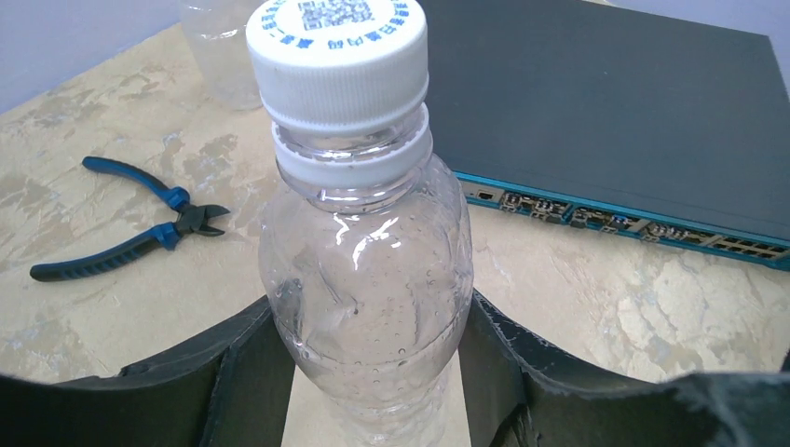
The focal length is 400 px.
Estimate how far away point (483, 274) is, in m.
0.36
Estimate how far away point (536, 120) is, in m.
0.39
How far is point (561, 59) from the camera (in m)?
0.43
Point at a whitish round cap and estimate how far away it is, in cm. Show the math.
Position in the image: (338, 50)
Edge pixels: (254, 68), (427, 68)
Apparent span = 427 - 254 = 173 px
True span ≈ 2.7 cm
Distance from the camera = focal length · true span / apparent span = 400 · 2.7 / 173 = 6.2 cm
